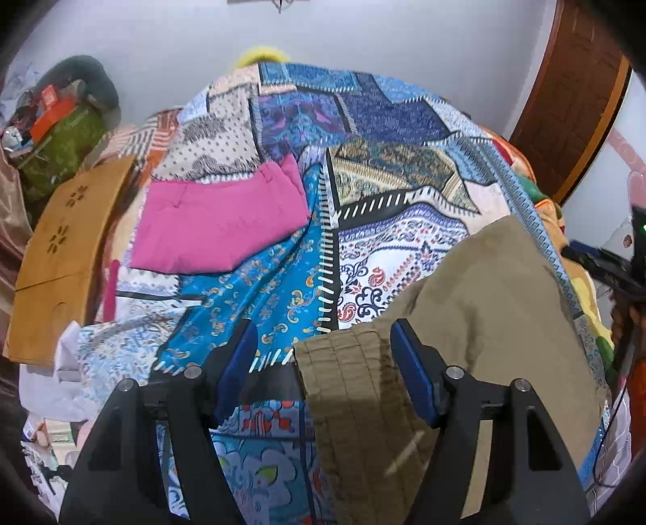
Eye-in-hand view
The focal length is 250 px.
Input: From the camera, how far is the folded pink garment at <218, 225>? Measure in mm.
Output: 302 millimetres.
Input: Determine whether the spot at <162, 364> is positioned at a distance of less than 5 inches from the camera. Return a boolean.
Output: False
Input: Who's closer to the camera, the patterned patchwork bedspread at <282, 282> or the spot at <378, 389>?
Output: The spot at <378, 389>.
